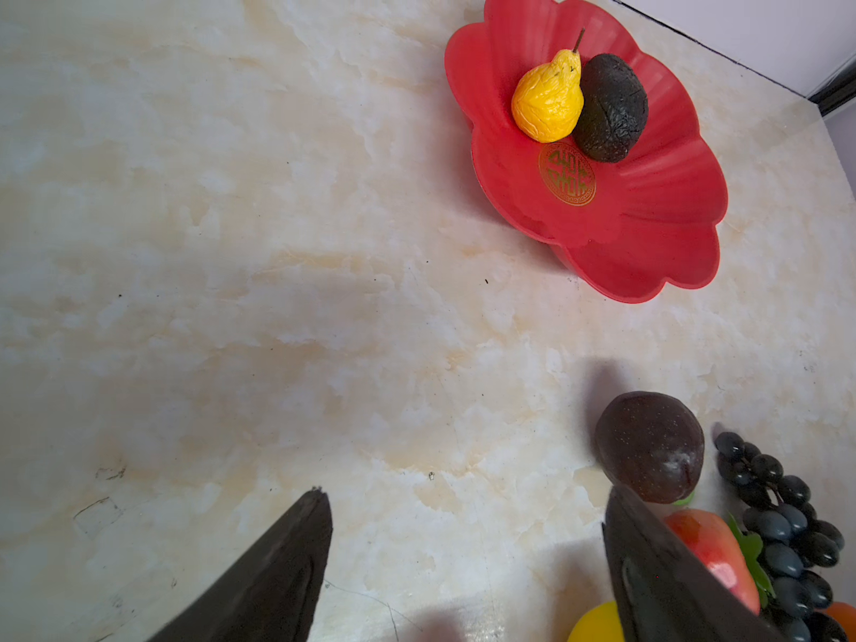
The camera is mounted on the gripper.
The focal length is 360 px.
**In the eye-in-hand camera, how far vertically is the avocado seen at 613,116 from the gripper's approach line?**
up: 8.6 centimeters

**Along the viewing direction, how far away is the dark wrinkled fruit seen at 649,437?**
20.4 centimeters

**From the wrist cam's point of view, where is the fruit bowl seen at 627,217 relative to the gripper's aim, horizontally and vertically?**
right: 14.6 centimeters / up: 1.1 centimeters

**By how much, and which way, is the avocado seen at 613,116 off to the side of the gripper?**
right: 12.0 centimeters

**How far forward must the end effector still travel before its fingertips draw even with the fruit bowl?**
25.6 centimeters

**Tell me whether the dark wrinkled fruit seen at 649,437 is left or right of the end effector.**
right

**Range to the avocado seen at 613,116?**
28.5 centimeters

